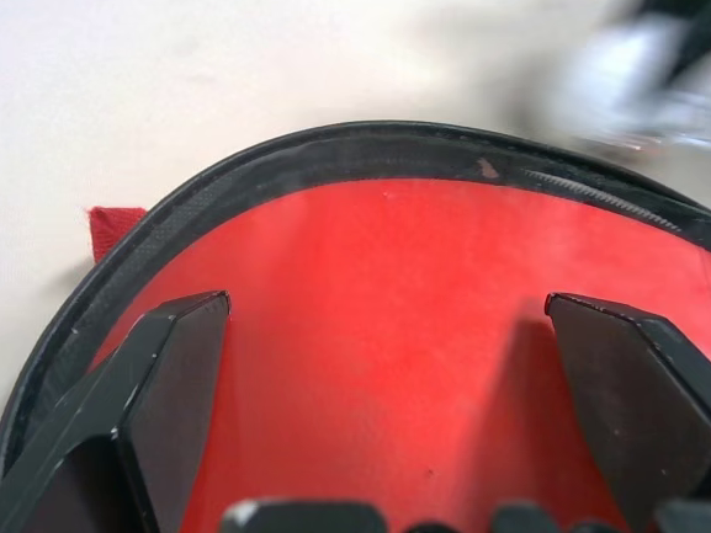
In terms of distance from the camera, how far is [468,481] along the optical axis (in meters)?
0.090

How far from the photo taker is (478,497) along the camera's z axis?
89mm

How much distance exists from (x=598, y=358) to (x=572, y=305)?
0.050ft

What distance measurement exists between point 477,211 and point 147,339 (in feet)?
0.290

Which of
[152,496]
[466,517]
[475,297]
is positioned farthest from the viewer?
[475,297]

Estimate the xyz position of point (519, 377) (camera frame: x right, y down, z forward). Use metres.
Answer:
(0.034, 0.023, 0.102)

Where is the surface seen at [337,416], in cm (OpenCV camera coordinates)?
(-0.4, 2.9, 9.6)

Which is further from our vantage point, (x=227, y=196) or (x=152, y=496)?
(x=227, y=196)

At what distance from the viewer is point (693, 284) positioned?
0.394ft

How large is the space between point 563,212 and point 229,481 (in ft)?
0.342

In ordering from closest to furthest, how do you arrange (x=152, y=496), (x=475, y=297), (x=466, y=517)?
(x=152, y=496)
(x=466, y=517)
(x=475, y=297)

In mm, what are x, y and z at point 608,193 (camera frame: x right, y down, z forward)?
(71, -20, 137)

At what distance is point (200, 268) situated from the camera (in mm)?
112

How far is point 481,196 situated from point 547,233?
0.020m

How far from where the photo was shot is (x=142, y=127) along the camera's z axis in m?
0.176

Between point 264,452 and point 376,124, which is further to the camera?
point 376,124

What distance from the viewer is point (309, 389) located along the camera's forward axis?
0.323 ft

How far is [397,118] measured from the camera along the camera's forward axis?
0.610 ft

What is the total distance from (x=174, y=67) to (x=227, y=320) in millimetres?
149

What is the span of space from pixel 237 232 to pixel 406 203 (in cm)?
4.4

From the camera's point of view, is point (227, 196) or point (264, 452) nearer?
point (264, 452)

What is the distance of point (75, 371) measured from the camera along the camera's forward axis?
9.5cm

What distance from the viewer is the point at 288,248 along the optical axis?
11.8cm
